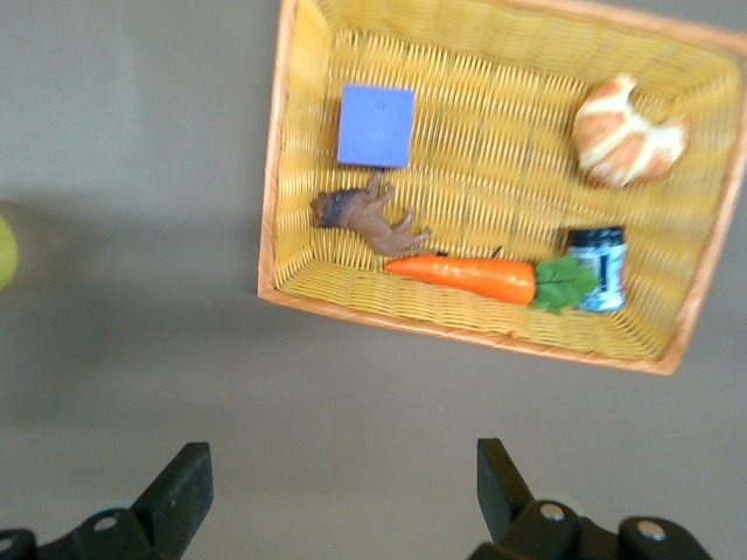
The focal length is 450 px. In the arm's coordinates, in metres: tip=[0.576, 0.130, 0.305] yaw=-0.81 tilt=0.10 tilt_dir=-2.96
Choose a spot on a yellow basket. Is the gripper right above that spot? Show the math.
Yellow basket: pixel (502, 72)
Going straight down, the gripper lands at: (377, 288)
Offset right in the picture ≈ 0.119 m
Offset up in the picture ≈ 0.199 m
Picture right, in the arm's axes = (cos(yaw), sin(yaw)) = (cos(-0.81), sin(-0.81)) = (0.689, -0.724)
Picture up, in the arm's axes = (-sin(yaw), cos(yaw)) = (0.724, 0.689)
Move = offset right · picture right + offset up · picture up = 0.119 · (0.689, -0.724) + 0.199 · (0.724, 0.689) = (0.226, 0.051) m
New position = tip + move = (0.576, 0.130) + (0.226, 0.051) = (0.802, 0.181) m
Length of the move = √(0.226² + 0.051²) = 0.232 m
Lined up (within 0.02 m)? 0.232 ≥ 0.02, so no
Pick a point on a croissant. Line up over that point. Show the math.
Croissant: pixel (623, 148)
Going straight down, the gripper lands at: (377, 288)
Offset right in the picture ≈ 0.215 m
Offset up in the picture ≈ 0.125 m
Picture right, in the arm's axes = (cos(yaw), sin(yaw)) = (cos(-0.81), sin(-0.81)) = (0.689, -0.724)
Picture up, in the arm's axes = (-sin(yaw), cos(yaw)) = (0.724, 0.689)
Move = offset right · picture right + offset up · picture up = 0.215 · (0.689, -0.724) + 0.125 · (0.724, 0.689) = (0.239, -0.070) m
New position = tip + move = (0.576, 0.130) + (0.239, -0.070) = (0.815, 0.060) m
Length of the move = √(0.239² + (-0.070)²) = 0.249 m
Lined up to begin with (within 0.02 m)? 0.249 ≥ 0.02, so no
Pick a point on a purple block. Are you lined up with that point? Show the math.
Purple block: pixel (377, 113)
Going straight down, the gripper lands at: (377, 288)
Offset right in the picture ≈ 0.004 m
Offset up in the picture ≈ 0.154 m
Picture right, in the arm's axes = (cos(yaw), sin(yaw)) = (cos(-0.81), sin(-0.81)) = (0.689, -0.724)
Picture up, in the arm's axes = (-sin(yaw), cos(yaw)) = (0.724, 0.689)
Move = offset right · picture right + offset up · picture up = 0.004 · (0.689, -0.724) + 0.154 · (0.724, 0.689) = (0.114, 0.103) m
New position = tip + move = (0.576, 0.130) + (0.114, 0.103) = (0.690, 0.233) m
Length of the move = √(0.114² + 0.103²) = 0.154 m
Lined up (within 0.02 m)? 0.154 ≥ 0.02, so no
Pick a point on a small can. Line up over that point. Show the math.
Small can: pixel (600, 247)
Going straight down, the gripper lands at: (377, 288)
Offset right in the picture ≈ 0.203 m
Offset up in the picture ≈ 0.038 m
Picture right, in the arm's axes = (cos(yaw), sin(yaw)) = (cos(-0.81), sin(-0.81)) = (0.689, -0.724)
Picture up, in the arm's axes = (-sin(yaw), cos(yaw)) = (0.724, 0.689)
Move = offset right · picture right + offset up · picture up = 0.203 · (0.689, -0.724) + 0.038 · (0.724, 0.689) = (0.167, -0.121) m
New position = tip + move = (0.576, 0.130) + (0.167, -0.121) = (0.743, 0.009) m
Length of the move = √(0.167² + (-0.121)²) = 0.206 m
Lined up to begin with (within 0.02 m)? 0.206 ≥ 0.02, so no
